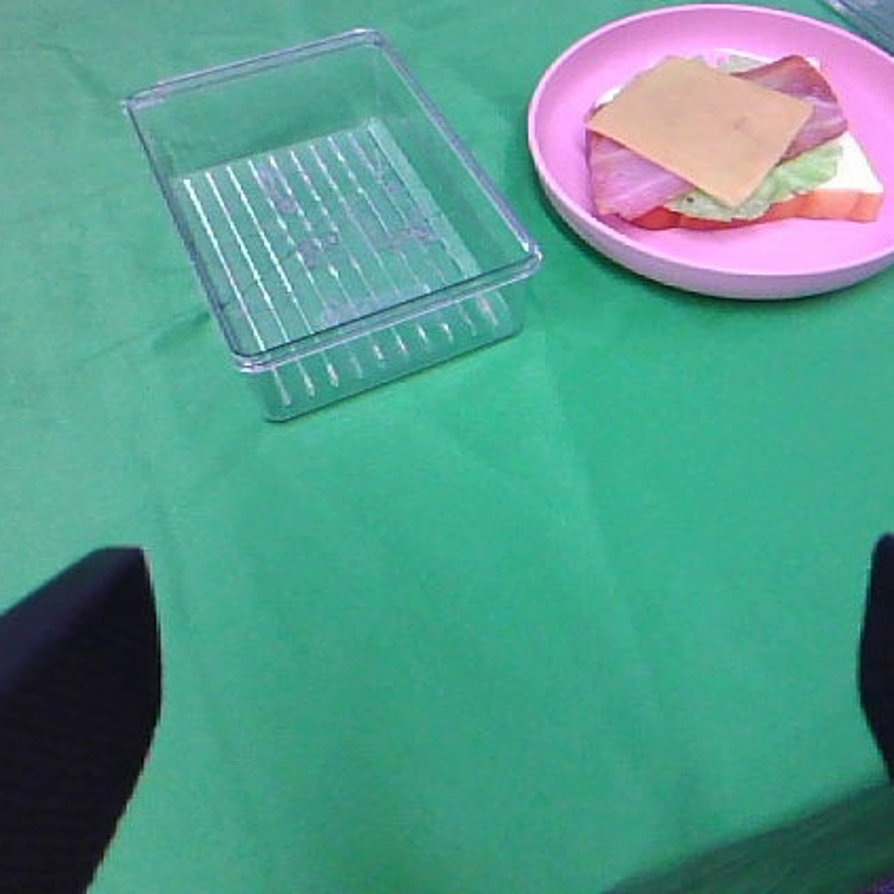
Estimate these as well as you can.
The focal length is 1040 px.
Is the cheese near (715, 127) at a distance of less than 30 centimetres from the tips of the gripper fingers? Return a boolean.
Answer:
false
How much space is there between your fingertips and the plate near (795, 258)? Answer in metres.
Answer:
Roughly 0.407 metres.
